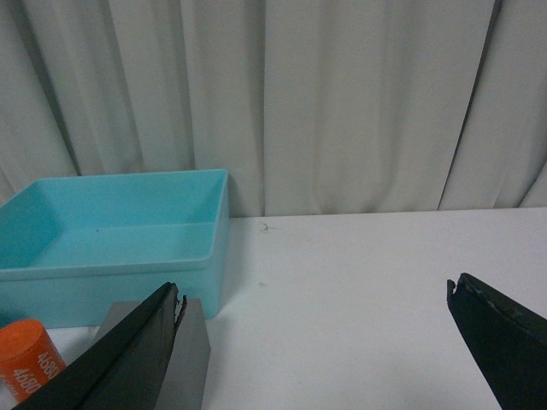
Starting at the square-recess cube at x=193, y=355 in the picture, which direction, right or left, leads horizontally to the cylinder at x=30, y=359?
a) left
b) right
a)
To tow the square-recess cube at x=193, y=355 over to the cylinder at x=30, y=359, which way should the robot drag it, right or left?
a) right
b) left
b)
